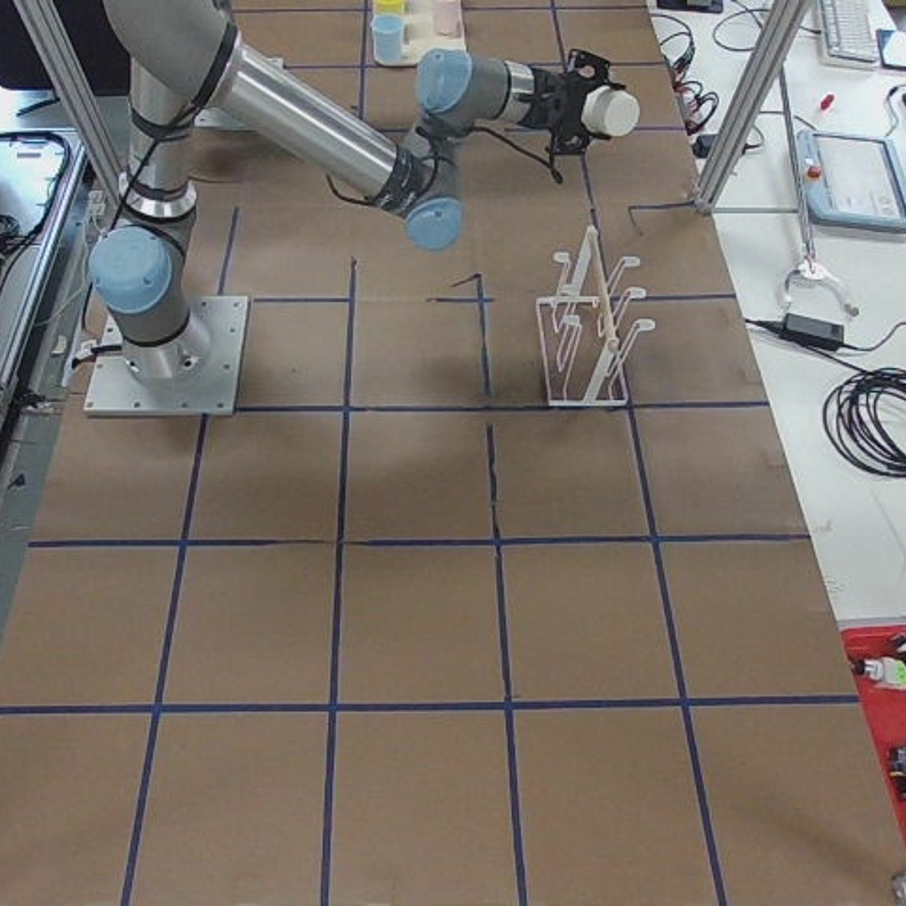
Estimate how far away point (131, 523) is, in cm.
108.1
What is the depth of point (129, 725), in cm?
93.5
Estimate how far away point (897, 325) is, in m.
1.349
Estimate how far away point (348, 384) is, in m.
1.205
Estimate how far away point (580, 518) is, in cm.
107.8
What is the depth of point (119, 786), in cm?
90.1
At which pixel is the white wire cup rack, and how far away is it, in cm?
(580, 335), 108.1 cm
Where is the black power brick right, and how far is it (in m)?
(793, 323), 1.336 m
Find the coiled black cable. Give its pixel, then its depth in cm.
(880, 421), 121.5 cm
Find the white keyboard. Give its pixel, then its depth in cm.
(852, 38), 176.3 cm
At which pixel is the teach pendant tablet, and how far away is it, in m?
(850, 180), 1.521 m
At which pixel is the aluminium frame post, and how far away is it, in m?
(774, 40), 1.105 m
